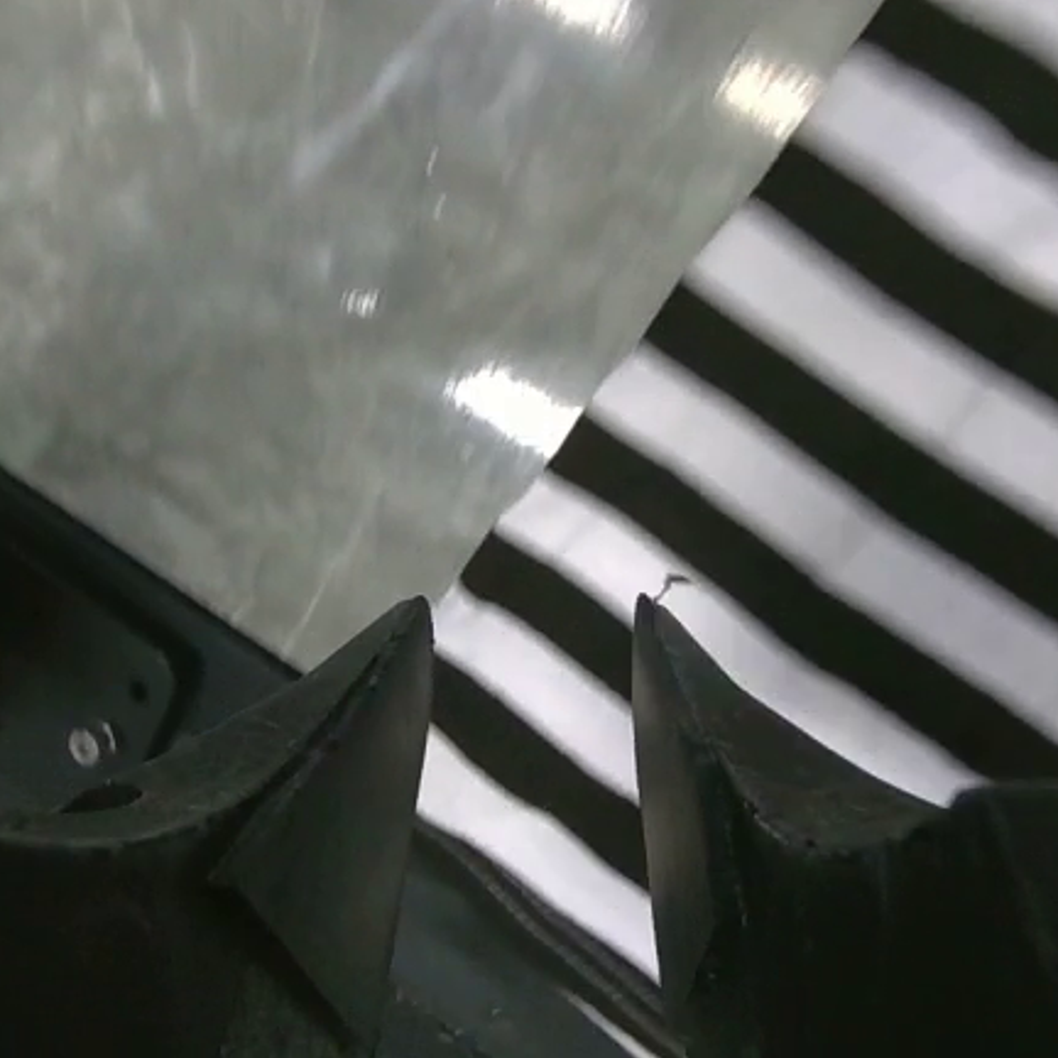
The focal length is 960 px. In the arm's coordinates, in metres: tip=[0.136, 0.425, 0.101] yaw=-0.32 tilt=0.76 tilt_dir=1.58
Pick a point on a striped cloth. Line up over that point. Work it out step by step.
Striped cloth: pixel (961, 446)
Going straight down, the gripper lands at: (653, 526)
Offset right in the picture ~ 0.069 m
Offset up in the picture ~ 0.022 m
Picture right, in the arm's axes = (cos(yaw), sin(yaw)) = (cos(-0.32), sin(-0.32)) = (0.949, -0.315)
Picture up, in the arm's axes = (-sin(yaw), cos(yaw)) = (0.315, 0.949)
Move = offset right * picture right + offset up * picture up = 0.069 * (0.949, -0.315) + 0.022 * (0.315, 0.949) = (0.072, -0.001) m
Goal = tip + move = (0.136, 0.425) + (0.072, -0.001) = (0.208, 0.424) m
Length of the move = sqrt(0.072**2 + (-0.001)**2) = 0.072 m
Lined up already (within 0.02 m)? 0.072 >= 0.02, so no
